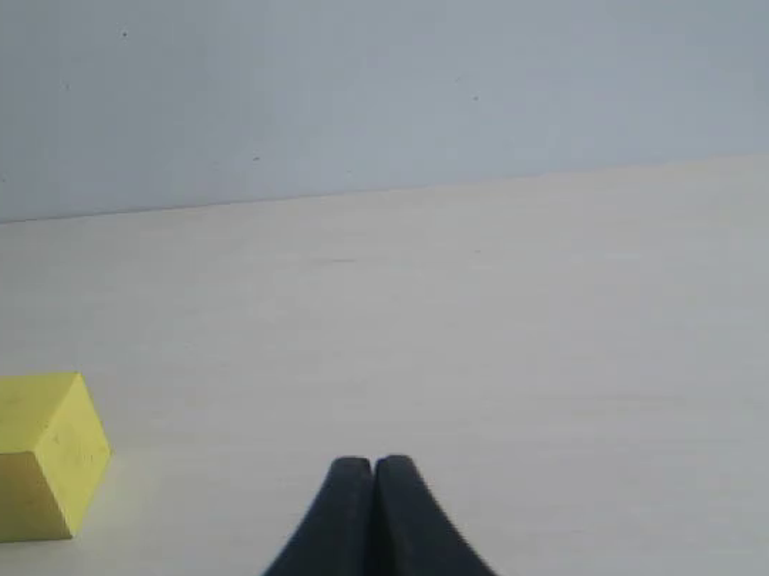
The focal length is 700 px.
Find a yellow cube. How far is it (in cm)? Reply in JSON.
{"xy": [16, 454], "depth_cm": 32.0}
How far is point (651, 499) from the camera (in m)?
0.333
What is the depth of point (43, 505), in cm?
33.8
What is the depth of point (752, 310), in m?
0.449
